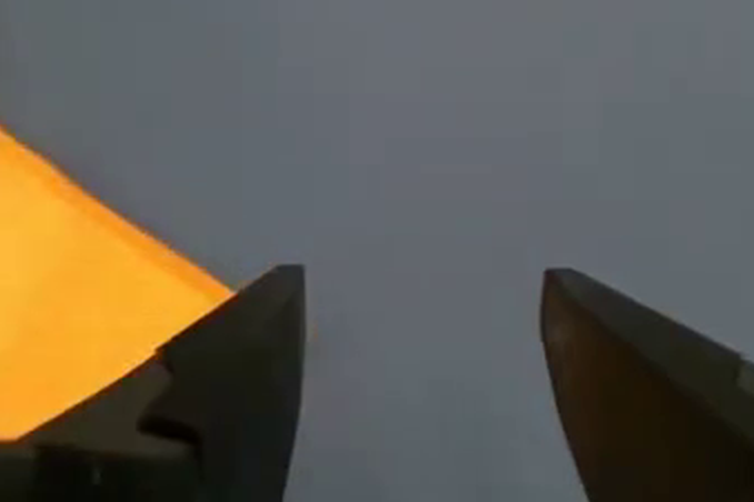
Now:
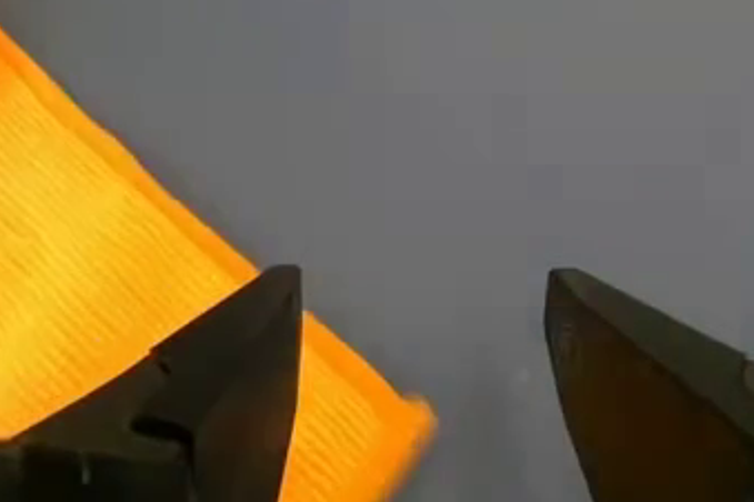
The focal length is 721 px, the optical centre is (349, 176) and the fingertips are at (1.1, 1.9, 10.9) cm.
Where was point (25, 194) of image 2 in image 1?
out of view
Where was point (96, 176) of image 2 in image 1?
[39, 197]
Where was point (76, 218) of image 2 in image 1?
[25, 233]
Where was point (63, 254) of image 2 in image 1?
[16, 264]
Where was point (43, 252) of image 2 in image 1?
[1, 268]
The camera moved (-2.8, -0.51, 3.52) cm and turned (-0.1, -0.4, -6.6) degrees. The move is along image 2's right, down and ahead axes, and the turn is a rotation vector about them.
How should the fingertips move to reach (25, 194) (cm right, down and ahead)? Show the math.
Match in image 1: out of view, so can't triangulate
Depth ≈ 16.4 cm
Right of the camera = (x − centre x) × depth / focal length = (25 − 349) × 16.4 / 721 = -7.4 cm
Down from the camera = (y − centre y) × depth / focal length = (194 − 176) × 16.4 / 721 = 0.4 cm
Offset = (right, down, depth) − fingertips = (-7.4, 0.4, 16.4) − (1.1, 1.9, 10.9) = (-8.5, -1.5, 5.5) cm
Between the fingers? no
